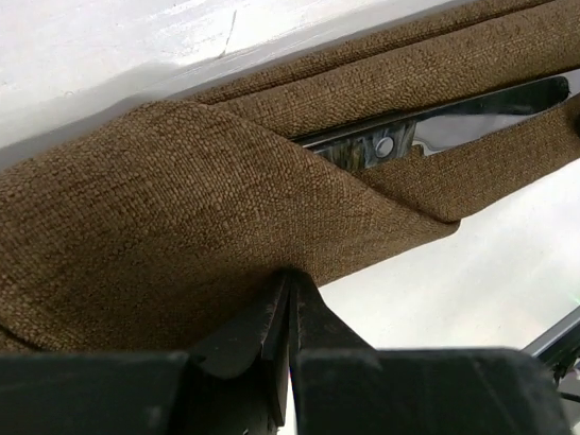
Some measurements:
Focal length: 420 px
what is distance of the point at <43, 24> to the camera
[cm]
The point at <43, 24> sits about 8.7 cm away.

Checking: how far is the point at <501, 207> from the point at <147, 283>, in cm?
18.4 cm or so.

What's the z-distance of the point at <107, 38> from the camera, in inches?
Roughly 3.7 in.

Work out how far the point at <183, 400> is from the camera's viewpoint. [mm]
The depth is 35 mm.

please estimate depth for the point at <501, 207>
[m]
Looks like 0.214 m.

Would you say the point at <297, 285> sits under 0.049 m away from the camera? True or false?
False

